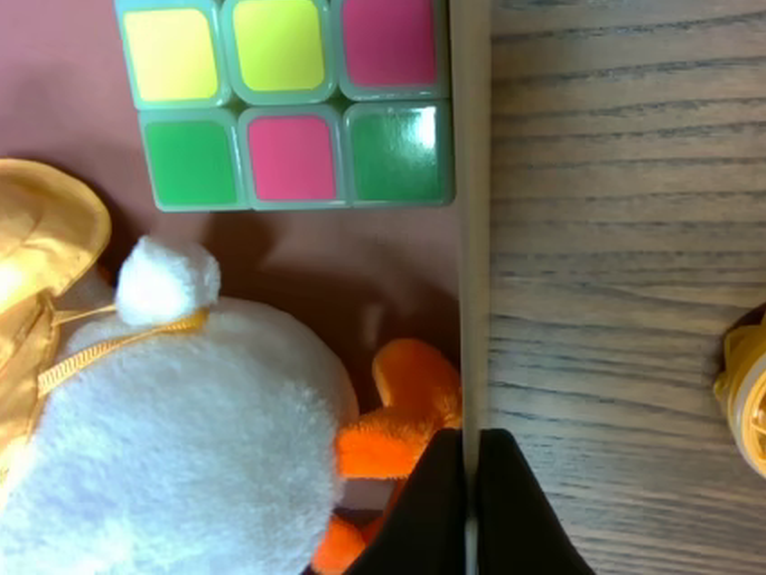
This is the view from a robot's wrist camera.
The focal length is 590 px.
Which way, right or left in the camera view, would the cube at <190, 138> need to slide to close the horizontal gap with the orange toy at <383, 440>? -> right
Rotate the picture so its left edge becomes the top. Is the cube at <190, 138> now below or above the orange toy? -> above
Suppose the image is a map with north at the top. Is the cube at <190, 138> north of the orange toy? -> yes
